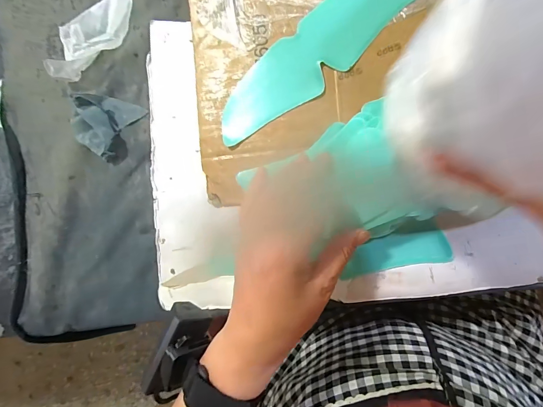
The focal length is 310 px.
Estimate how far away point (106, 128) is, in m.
0.31
